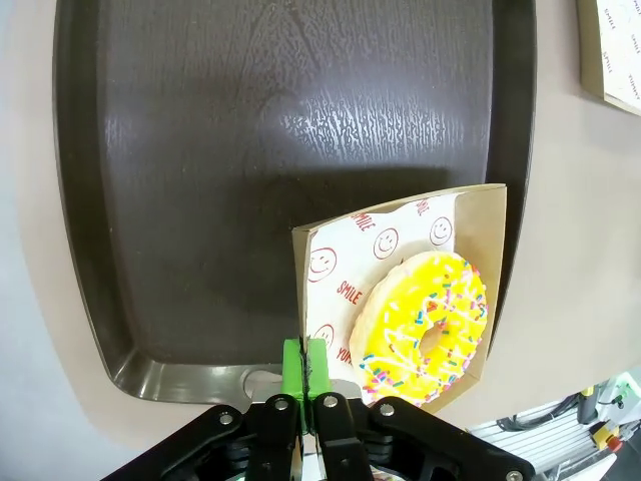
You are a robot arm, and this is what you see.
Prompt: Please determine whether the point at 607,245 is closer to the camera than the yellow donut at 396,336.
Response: Nope

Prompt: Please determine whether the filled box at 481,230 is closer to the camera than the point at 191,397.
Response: Yep

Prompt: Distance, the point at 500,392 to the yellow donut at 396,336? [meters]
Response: 0.232 meters

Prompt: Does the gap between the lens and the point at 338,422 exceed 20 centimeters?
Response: Nope

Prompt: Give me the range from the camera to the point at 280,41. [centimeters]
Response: 18.6 centimeters

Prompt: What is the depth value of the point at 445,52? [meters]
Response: 0.196 meters

